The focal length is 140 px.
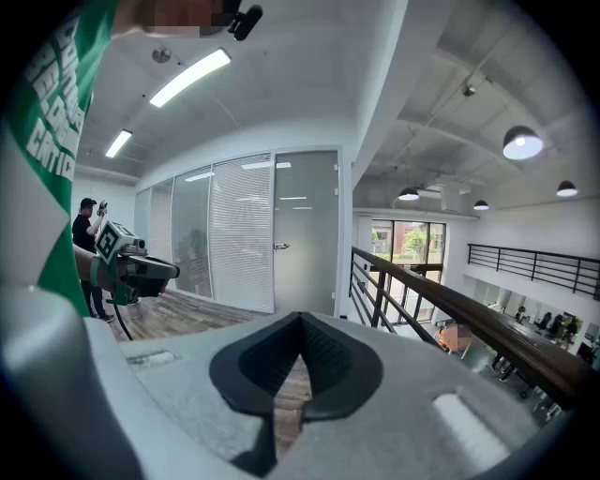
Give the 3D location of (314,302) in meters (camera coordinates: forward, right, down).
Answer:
(1.742, 0.160, 0.815)

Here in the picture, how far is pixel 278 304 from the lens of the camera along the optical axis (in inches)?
71.73

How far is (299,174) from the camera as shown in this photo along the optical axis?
1.706 meters

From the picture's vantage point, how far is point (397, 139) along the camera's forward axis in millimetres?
2238

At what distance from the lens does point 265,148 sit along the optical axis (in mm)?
1721

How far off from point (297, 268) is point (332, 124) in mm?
1968

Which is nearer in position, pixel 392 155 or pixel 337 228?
pixel 337 228

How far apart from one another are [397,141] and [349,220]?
2.470m

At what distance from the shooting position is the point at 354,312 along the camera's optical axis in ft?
5.295

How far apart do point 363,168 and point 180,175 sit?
3061 millimetres

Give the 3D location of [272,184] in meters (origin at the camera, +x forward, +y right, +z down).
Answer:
(1.747, -0.386, -0.714)

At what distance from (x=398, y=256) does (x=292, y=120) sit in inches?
196.19

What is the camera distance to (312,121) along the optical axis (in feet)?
5.277

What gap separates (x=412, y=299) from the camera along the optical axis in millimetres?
3984

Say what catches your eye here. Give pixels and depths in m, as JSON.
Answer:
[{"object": "door", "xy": [306, 233], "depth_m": 1.725}]

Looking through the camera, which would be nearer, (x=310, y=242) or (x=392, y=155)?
(x=310, y=242)

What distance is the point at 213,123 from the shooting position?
6.061ft

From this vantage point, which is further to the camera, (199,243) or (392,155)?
(392,155)
